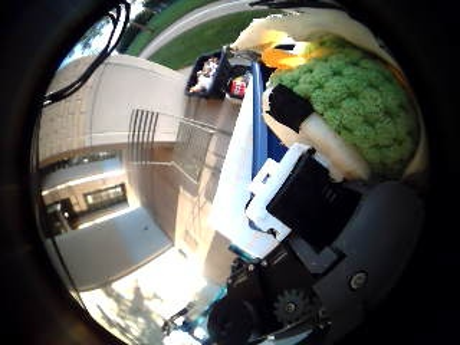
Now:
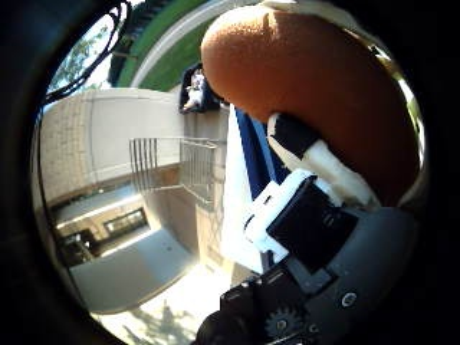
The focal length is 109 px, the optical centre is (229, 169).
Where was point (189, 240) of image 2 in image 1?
[166, 222]
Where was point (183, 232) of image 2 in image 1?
[162, 213]
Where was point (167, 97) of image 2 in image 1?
[176, 75]
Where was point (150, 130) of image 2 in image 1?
[153, 104]
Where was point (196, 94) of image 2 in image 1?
[205, 80]
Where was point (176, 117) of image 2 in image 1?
[180, 97]
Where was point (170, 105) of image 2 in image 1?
[177, 84]
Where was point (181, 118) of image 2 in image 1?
[185, 99]
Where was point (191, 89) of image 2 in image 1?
[202, 75]
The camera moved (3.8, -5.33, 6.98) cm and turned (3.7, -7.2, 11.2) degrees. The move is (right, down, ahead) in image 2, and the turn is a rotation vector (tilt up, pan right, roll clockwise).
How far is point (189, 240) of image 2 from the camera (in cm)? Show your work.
Same point in image 1: (166, 222)
Lens distortion: too large to triangulate
Estimated depth ≈ 237.9 cm
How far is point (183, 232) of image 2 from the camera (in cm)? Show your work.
Same point in image 1: (162, 213)
Lens distortion: too large to triangulate
Estimated depth ≈ 241.7 cm
